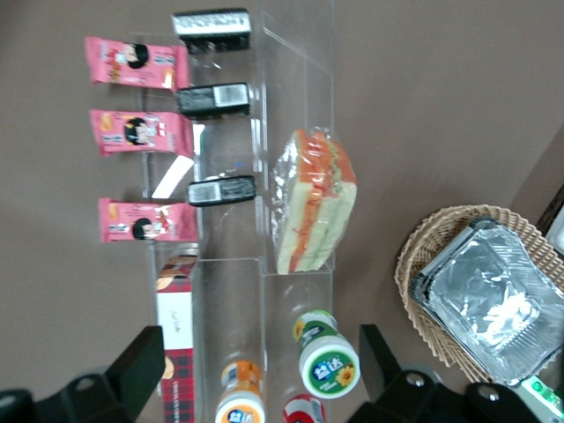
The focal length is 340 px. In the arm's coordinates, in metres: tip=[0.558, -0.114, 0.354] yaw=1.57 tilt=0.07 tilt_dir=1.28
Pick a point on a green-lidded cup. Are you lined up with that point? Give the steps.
Green-lidded cup: at (329, 361)
Spot straight below the gripper: (264, 213)
Gap right in the picture ≈ 0.054 m
Gap up in the picture ≈ -0.103 m
Picture right, in the arm's axes = (cos(yaw), sin(yaw)) = (cos(1.57), sin(1.57)) = (0.001, 1.000)
Picture up, in the arm's axes = (-sin(yaw), cos(yaw)) = (-1.000, 0.001)
Move = gap right · picture right + gap up · picture up = 0.054 · (0.001, 1.000) + (-0.103) · (-1.000, 0.001) = (0.103, 0.054) m
Target = tip + move = (0.558, -0.114) + (0.103, 0.054) = (0.661, -0.060) m
Distance to move = √(0.103² + 0.054²) = 0.116 m
Lined up (within 0.02 m)? 0.116 ≥ 0.02, so no
